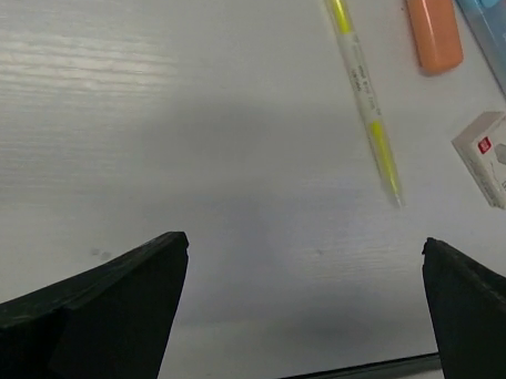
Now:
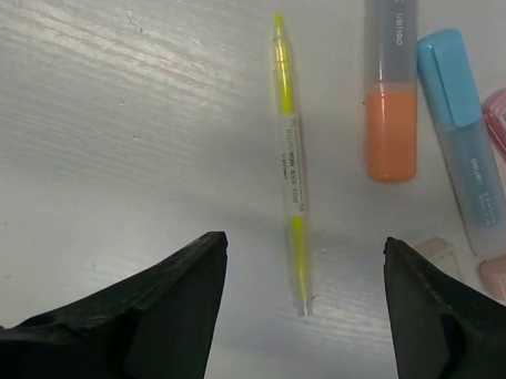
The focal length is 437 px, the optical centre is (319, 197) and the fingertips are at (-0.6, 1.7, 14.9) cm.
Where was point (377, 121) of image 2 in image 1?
[423, 20]
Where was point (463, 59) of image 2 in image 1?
out of view
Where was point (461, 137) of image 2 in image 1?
[490, 17]
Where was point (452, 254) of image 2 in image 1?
[504, 119]
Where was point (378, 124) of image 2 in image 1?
[424, 23]
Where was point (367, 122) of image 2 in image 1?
[411, 24]
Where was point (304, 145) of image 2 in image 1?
[365, 56]
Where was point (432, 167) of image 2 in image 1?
[469, 50]
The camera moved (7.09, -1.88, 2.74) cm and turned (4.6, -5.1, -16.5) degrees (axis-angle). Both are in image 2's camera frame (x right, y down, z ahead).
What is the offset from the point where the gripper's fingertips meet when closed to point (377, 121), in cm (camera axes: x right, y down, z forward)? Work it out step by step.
In image 1: (423, 20)
Lens distortion: small
Corrected for the turn = (423, 20) rotated by (-4.6, 5.1, 16.5) degrees = (503, 97)
Disparity in x = 503 - 377 = 126 px
Pixels from centre = 503 - 319 = 184 px
Depth = (focal length * move right - pixels from centre * move ahead) / disparity = (437 * 7.09 - 184 * 2.74) / 126 = (3098.33 - 504.16) / 126 = 2594.17 / 126 = 20.6 cm
Right of the camera = (x - centre x) * depth / focal length = (377 - 319) * 20.6 / 437 = 2.7 cm
Down from the camera = (y - centre y) * depth / focal length = (121 - 197) * 20.6 / 437 = -3.6 cm
From the fingertips = (right, down, depth) - fingertips = (2.7, -3.6, 20.6) - (-0.6, 1.7, 14.9) = (3.3, -5.3, 5.7) cm
Between the fingers? no
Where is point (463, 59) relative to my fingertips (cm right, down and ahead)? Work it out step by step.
In image 1: out of view, so can't triangulate
Estimated depth ≈ 20.2 cm
Right of the camera = (x - centre x) * depth / focal length = (463 - 319) * 20.2 / 437 = 6.7 cm
Down from the camera = (y - centre y) * depth / focal length = (59 - 197) * 20.2 / 437 = -6.4 cm
From the fingertips = (right, down, depth) - fingertips = (6.7, -6.4, 20.2) - (-0.6, 1.7, 14.9) = (7.3, -8.1, 5.3) cm
Between the fingers? no
